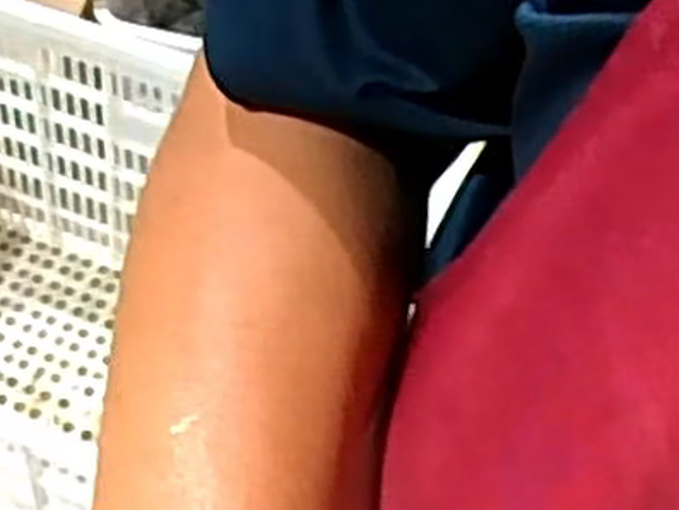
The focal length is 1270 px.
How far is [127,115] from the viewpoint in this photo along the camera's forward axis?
124.7 cm

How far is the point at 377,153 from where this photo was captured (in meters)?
0.368

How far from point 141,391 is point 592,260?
13.0 centimetres

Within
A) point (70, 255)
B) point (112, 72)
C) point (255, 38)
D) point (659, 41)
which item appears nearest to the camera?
point (659, 41)

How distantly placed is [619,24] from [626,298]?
1.93 inches

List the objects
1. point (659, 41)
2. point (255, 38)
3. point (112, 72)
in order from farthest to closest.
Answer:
point (112, 72) → point (255, 38) → point (659, 41)

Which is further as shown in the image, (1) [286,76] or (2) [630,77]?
(1) [286,76]

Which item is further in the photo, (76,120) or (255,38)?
(76,120)

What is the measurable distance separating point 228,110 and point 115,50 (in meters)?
0.860

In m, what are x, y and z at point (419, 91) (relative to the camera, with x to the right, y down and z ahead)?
(0.021, -0.044, 0.342)

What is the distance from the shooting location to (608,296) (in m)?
0.241

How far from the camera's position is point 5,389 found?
1.332 meters

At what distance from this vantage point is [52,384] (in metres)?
1.345

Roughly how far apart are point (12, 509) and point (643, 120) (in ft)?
3.112

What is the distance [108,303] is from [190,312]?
109.7cm

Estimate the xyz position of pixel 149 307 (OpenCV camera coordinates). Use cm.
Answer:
(-5.1, 1.4, 33.7)

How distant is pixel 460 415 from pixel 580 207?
71mm

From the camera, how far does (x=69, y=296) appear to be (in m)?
1.421

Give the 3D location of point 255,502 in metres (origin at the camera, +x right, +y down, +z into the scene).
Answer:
(-0.020, 0.059, 0.306)

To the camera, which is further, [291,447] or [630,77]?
[291,447]

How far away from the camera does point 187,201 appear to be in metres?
0.352

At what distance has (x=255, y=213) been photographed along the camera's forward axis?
1.121 feet

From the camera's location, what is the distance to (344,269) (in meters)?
0.344
